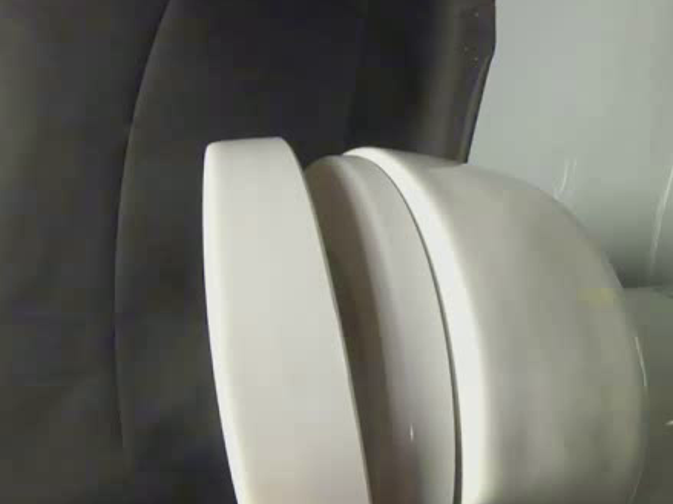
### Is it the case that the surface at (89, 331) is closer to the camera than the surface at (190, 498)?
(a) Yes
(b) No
a

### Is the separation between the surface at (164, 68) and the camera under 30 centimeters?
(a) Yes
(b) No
b

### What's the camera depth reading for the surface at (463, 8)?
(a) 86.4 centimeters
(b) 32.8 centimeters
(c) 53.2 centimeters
a

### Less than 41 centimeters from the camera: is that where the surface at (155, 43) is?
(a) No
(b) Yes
a

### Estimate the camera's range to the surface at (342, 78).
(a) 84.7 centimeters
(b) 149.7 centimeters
a

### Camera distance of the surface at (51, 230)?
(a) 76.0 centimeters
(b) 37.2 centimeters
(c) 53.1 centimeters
a

